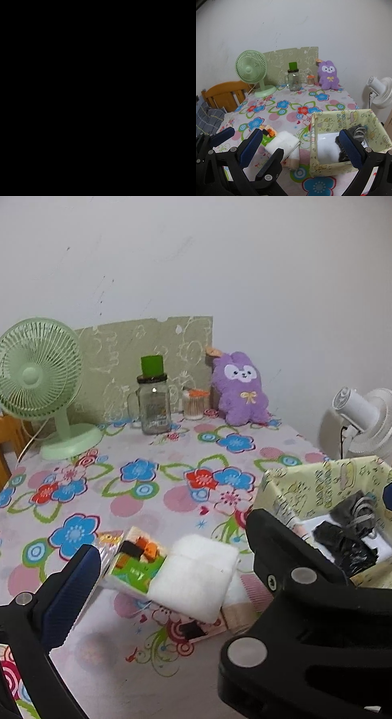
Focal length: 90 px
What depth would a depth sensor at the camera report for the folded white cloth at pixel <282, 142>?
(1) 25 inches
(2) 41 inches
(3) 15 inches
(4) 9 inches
4
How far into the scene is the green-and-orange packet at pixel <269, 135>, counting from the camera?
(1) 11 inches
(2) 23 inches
1
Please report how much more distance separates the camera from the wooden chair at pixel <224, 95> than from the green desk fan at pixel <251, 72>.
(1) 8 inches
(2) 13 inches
2
